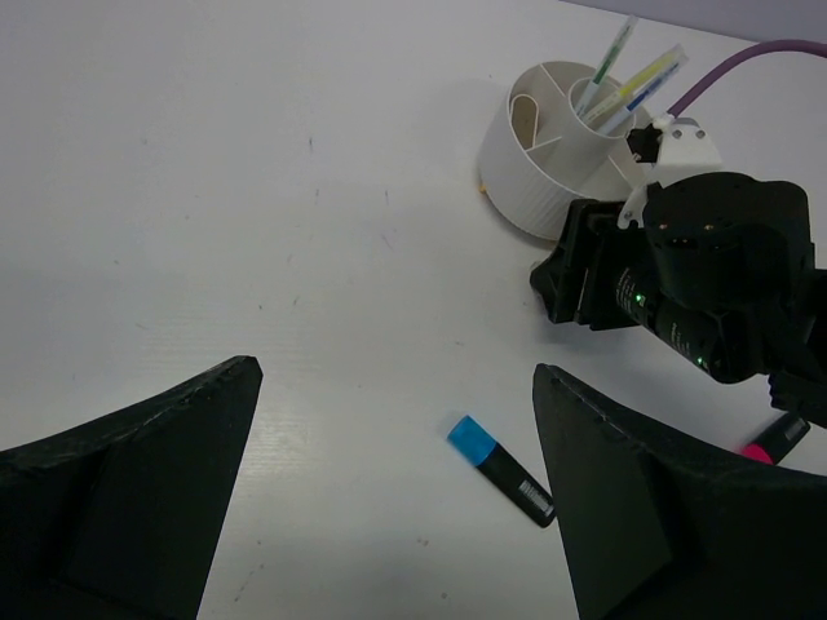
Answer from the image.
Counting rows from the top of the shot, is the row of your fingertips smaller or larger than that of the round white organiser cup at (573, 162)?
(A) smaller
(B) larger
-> B
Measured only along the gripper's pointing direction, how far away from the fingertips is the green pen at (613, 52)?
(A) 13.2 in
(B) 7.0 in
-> A
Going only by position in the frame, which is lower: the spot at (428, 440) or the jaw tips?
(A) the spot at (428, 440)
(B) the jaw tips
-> A
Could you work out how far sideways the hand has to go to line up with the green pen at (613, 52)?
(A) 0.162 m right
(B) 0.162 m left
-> A
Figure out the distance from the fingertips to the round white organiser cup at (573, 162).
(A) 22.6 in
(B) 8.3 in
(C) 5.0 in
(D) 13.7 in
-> D
